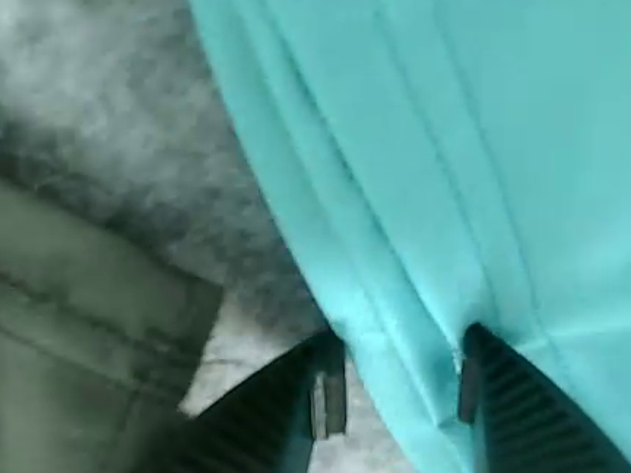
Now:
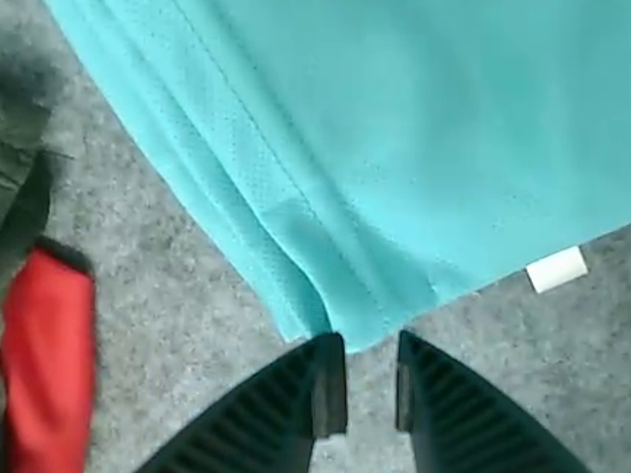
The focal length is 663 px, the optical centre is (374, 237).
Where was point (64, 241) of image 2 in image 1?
hidden
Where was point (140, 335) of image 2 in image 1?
out of view
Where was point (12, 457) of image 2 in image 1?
out of view
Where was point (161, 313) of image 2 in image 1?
out of view
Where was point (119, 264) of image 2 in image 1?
hidden
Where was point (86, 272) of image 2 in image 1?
hidden
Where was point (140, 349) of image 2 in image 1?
out of view
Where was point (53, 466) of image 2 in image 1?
out of view
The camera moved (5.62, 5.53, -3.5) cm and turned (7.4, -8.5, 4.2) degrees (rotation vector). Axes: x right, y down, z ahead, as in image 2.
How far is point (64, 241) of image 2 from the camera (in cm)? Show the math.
Same point in image 1: hidden, so can't triangulate
Estimated depth ≈ 15.3 cm
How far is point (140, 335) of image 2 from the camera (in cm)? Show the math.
Same point in image 1: out of view, so can't triangulate
Estimated depth ≈ 16.6 cm
